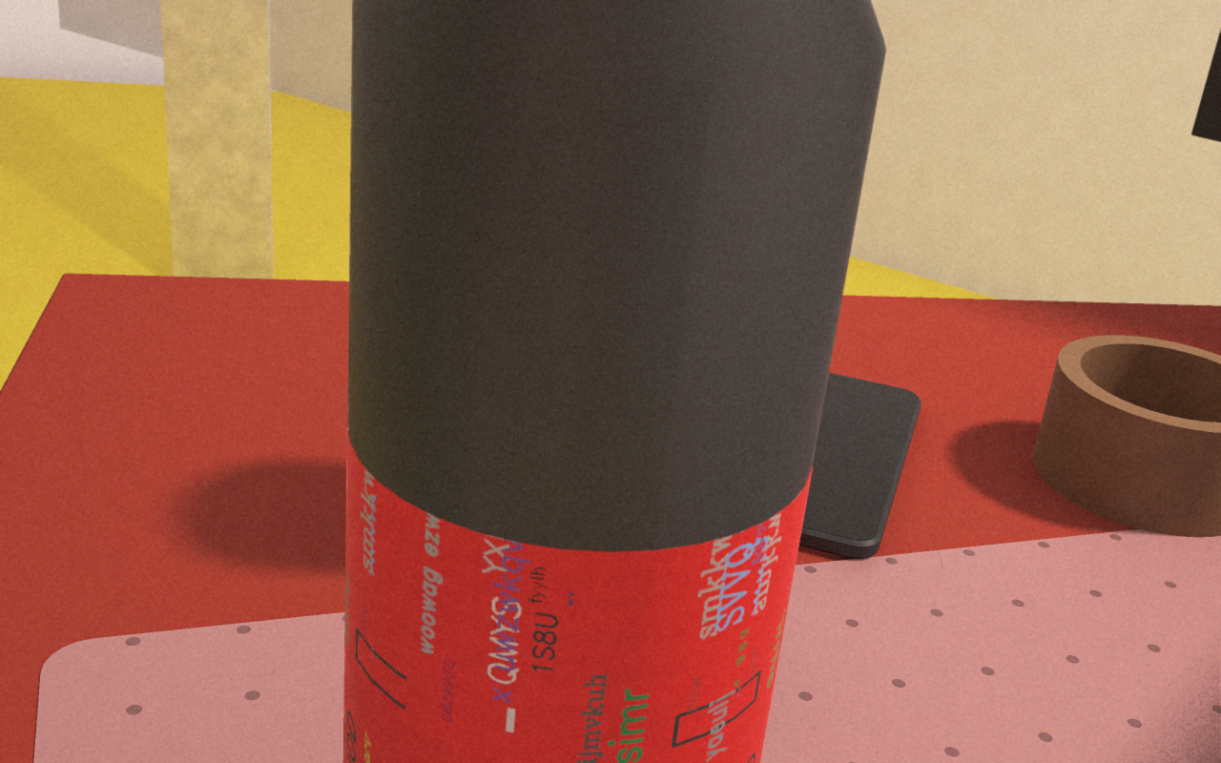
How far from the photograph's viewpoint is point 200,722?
40.6 centimetres

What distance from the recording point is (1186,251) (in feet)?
10.408

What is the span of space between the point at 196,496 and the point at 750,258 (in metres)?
0.364

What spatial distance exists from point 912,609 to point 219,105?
8.702 ft

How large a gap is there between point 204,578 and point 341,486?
0.251 ft

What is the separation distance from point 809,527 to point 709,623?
0.292m

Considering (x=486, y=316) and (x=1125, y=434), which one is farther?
(x=1125, y=434)

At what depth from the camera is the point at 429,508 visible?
22.8 cm

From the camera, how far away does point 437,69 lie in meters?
0.198

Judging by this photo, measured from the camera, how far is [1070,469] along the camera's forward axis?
0.576m

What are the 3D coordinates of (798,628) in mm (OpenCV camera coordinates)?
(65, 86, 477)

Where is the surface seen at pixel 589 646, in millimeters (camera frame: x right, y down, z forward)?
(-4, 44, 231)

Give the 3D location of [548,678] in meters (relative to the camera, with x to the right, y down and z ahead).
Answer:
(-0.010, 0.050, 0.233)

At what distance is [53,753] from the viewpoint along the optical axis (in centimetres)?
38.8

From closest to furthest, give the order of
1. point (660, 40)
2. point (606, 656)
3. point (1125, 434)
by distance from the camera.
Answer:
point (660, 40)
point (606, 656)
point (1125, 434)

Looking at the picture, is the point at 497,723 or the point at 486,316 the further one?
the point at 497,723

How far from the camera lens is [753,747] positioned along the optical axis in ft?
0.883

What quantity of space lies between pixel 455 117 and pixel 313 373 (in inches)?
17.31

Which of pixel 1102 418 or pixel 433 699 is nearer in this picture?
pixel 433 699

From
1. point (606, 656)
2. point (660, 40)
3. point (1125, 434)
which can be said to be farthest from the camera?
point (1125, 434)

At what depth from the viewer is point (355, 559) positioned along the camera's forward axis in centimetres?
25.3

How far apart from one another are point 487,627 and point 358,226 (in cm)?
7.0

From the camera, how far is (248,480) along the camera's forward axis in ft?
1.749
